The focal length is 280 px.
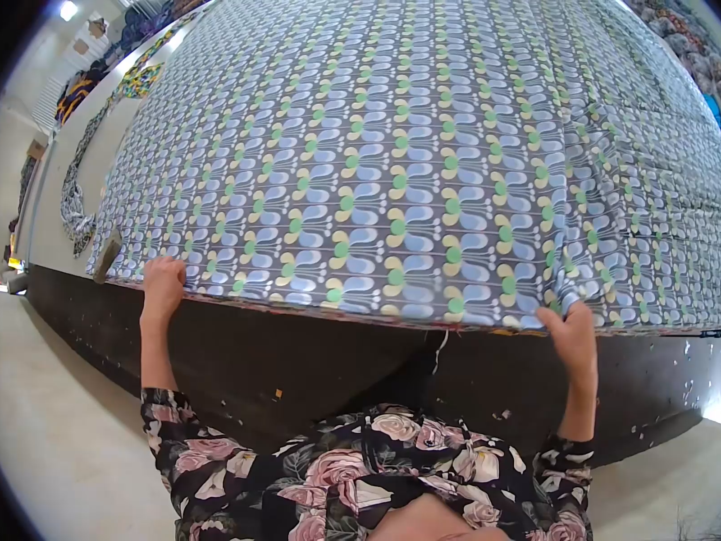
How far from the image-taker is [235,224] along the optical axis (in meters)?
0.45

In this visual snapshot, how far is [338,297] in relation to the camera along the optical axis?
0.37 m

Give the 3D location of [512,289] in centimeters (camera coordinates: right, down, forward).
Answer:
(20.7, 2.5, 33.7)

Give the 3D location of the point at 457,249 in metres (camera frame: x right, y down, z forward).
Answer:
(0.132, -0.030, 0.365)

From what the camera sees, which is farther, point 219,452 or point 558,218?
point 558,218

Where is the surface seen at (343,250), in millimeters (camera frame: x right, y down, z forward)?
(-25, -28, 392)

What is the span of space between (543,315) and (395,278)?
21.1 centimetres

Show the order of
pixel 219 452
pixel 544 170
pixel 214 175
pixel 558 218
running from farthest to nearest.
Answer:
pixel 214 175 > pixel 544 170 > pixel 558 218 > pixel 219 452

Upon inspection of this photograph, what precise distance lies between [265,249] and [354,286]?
0.16 m

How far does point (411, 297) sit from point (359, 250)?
98 millimetres

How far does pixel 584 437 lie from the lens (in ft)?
0.76

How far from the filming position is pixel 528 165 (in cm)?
37.0

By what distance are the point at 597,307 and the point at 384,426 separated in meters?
0.36

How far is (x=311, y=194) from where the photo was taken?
0.42 m

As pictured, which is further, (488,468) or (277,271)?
(277,271)

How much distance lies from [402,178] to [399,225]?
76mm

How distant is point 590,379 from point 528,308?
137mm

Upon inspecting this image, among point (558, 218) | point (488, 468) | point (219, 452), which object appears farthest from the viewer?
point (558, 218)

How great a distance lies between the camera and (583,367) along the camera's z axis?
0.783 feet

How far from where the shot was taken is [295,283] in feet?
1.28

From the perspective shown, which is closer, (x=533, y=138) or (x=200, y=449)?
(x=200, y=449)

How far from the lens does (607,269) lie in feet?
1.00

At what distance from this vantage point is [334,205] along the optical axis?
413 millimetres
